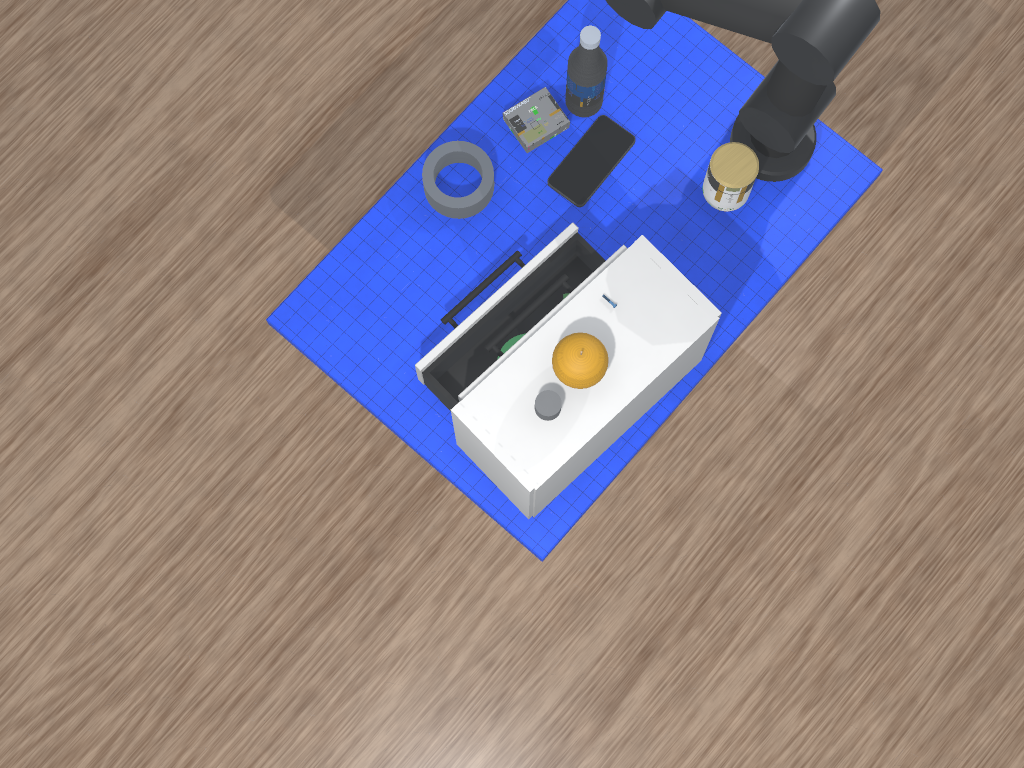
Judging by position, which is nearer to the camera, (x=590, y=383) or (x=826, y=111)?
(x=590, y=383)

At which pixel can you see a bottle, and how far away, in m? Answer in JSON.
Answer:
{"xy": [586, 74], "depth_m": 2.440}

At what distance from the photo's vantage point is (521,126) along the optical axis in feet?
8.38

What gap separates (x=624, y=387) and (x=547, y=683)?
1102 millimetres

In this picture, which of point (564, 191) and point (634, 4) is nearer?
point (634, 4)

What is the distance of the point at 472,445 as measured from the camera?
232.4 centimetres

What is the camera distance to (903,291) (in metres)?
3.36

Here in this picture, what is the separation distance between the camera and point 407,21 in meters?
3.51

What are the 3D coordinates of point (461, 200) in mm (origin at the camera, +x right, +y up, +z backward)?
(-78, 282, -2502)

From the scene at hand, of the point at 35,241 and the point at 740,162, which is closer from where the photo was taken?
the point at 740,162

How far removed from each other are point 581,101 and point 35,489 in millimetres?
1450

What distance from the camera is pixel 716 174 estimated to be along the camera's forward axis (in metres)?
2.44

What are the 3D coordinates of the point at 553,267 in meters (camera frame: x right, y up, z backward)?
(0.063, 0.177, -2.470)

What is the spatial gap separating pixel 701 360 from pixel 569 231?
287mm

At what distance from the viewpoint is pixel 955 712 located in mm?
3159

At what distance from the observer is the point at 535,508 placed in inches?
92.90

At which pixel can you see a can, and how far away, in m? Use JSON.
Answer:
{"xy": [730, 176], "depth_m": 2.444}

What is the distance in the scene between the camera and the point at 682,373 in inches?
95.90

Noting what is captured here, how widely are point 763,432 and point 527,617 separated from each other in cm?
60.5
